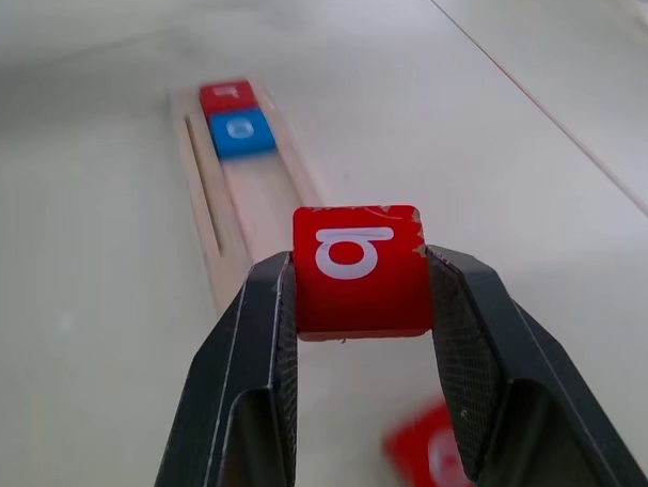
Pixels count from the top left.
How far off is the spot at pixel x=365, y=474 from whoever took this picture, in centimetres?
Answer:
12.7 centimetres
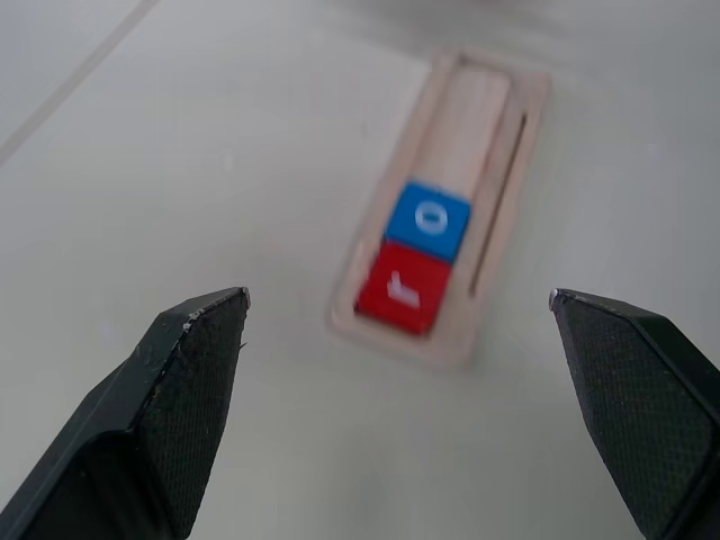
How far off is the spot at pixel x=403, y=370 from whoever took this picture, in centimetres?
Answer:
17.3 centimetres
